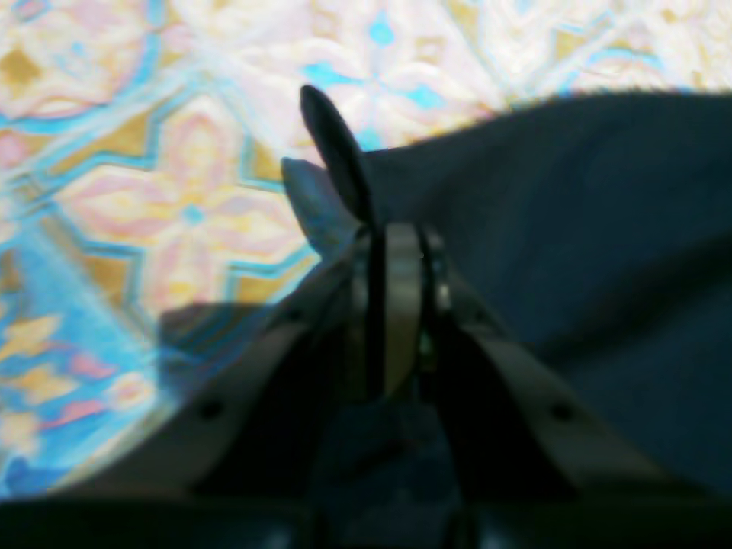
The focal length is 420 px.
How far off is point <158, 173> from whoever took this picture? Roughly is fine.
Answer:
6 in.
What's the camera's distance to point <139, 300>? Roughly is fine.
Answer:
6 in.
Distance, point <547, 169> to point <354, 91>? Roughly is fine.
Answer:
3 in.
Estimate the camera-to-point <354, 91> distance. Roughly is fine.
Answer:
7 in.
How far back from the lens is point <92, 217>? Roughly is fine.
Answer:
6 in.
